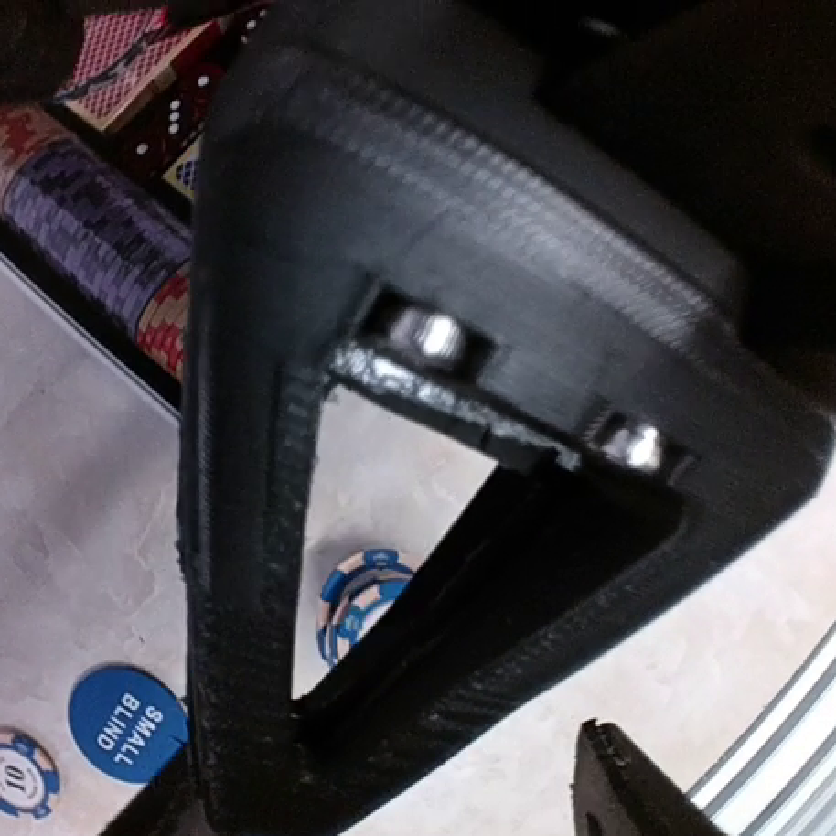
Question: Moving right, would the blue chip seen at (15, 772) be retreating from the gripper?
1. No
2. Yes
Answer: 1

Question: In this gripper-camera shot, is the blue round button positioned more than 0.3 meters from the fingertips, measured point to point?
1. No
2. Yes
Answer: 1

Question: If the gripper were moved 0.037 meters forward, would its fingertips pass beyond the blue chip?
1. No
2. Yes
Answer: 1

Question: Based on this camera view, which vertical direction (down or up) decreases the gripper's distance from the blue chip?
1. down
2. up
Answer: 1

